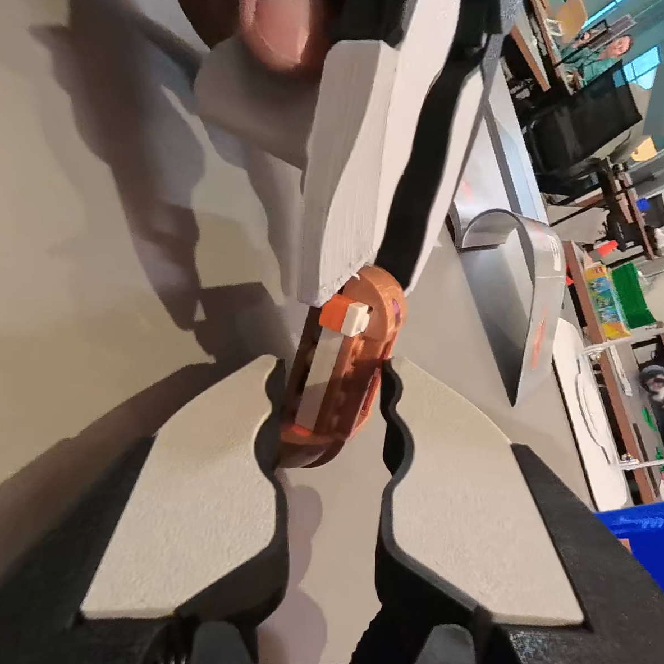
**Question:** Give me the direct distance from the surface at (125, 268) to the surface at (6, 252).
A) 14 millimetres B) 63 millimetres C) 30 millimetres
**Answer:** C)

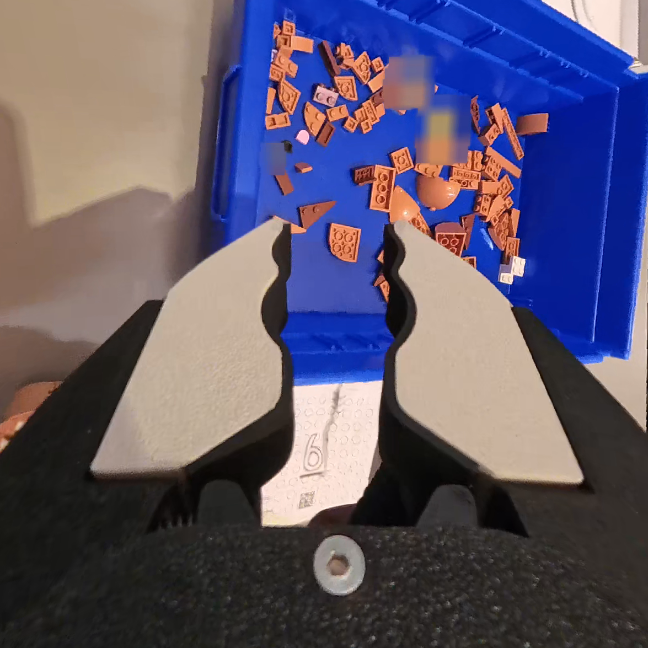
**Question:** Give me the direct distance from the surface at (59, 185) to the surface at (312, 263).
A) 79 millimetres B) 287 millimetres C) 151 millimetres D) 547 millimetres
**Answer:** C)

